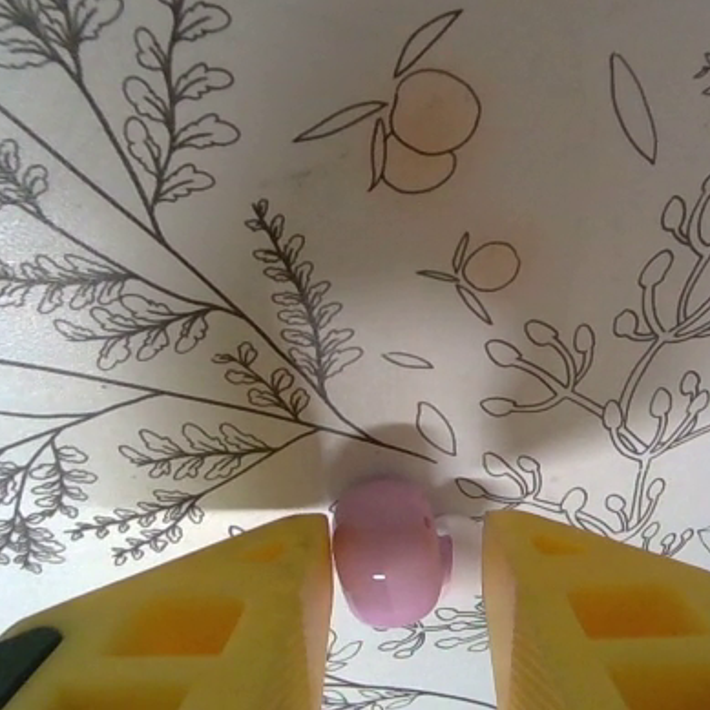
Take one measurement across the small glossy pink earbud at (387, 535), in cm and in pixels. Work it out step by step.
Actual span ~ 2.0 cm
Endpoints: (370, 480), (414, 621)
Apparent span = sqrt((414 - 370)**2 + (621 - 480)**2) = 148 px
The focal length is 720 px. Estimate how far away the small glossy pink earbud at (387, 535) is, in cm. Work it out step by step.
Depth = focal length * actual span / apparent span = 720 * 2.0 / 148 = 9.7 cm
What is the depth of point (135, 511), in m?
0.094
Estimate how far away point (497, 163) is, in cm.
7.6
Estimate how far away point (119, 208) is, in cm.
7.1
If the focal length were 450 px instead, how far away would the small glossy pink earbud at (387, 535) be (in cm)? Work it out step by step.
Depth = focal length * actual span / apparent span = 450 * 2.0 / 148 = 6.1 cm
